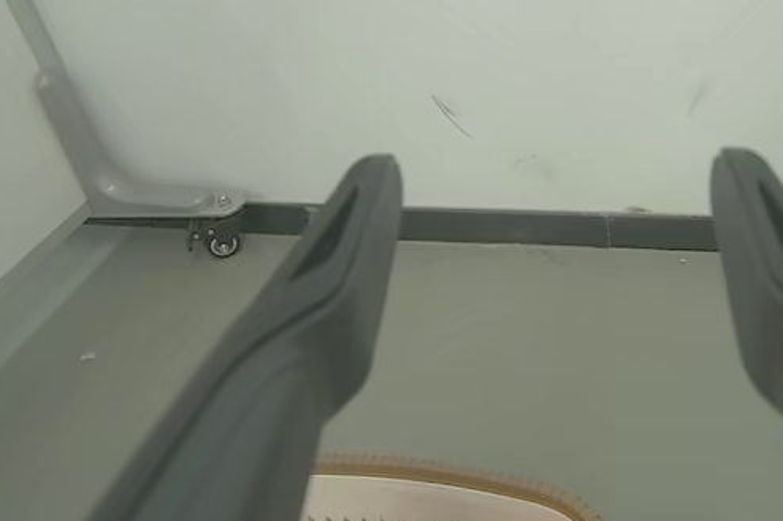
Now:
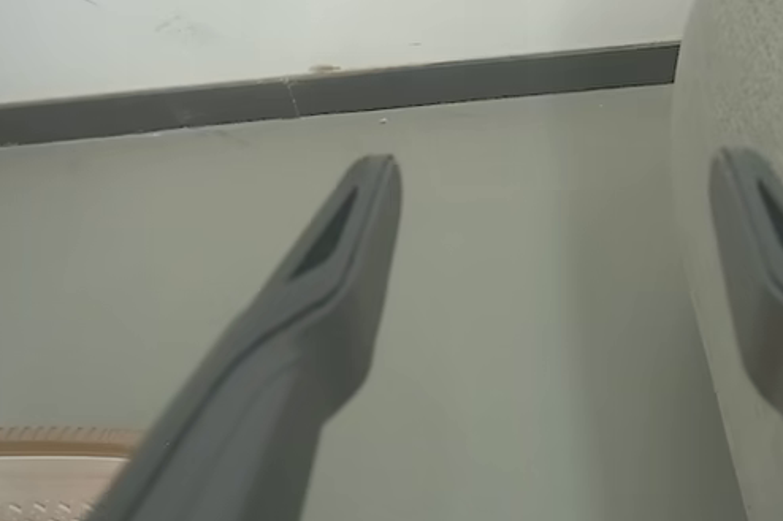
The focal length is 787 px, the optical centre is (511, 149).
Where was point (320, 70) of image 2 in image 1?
[634, 210]
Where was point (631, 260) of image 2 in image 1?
out of view
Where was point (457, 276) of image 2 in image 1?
[754, 411]
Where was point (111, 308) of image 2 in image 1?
[457, 386]
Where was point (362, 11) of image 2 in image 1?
[681, 168]
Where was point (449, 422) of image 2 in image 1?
out of view
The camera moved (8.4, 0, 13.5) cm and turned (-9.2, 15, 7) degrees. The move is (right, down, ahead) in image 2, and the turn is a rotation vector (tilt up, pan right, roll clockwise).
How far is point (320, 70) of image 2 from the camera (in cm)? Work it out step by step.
Match in image 1: (634, 210)
Lens distortion: small
With the camera's turn undone = (634, 210) rotated by (9.2, -15, -7) degrees = (425, 80)
Parallax in x = 425 − 320 = 105 px
Pixels from centre = 425 − 511 = -86 px
Depth = (focal length × move right − pixels from centre × move ahead) ÷ parallax = (787 × 8.4 − (-86) × 13.5) ÷ 105 = (6610.8 − (-1161)) ÷ 105 = 7771.8 ÷ 105 = 74.0 cm
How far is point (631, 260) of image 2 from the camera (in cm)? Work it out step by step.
Match in image 1: out of view, so can't triangulate
Estimated depth ≈ 59.9 cm
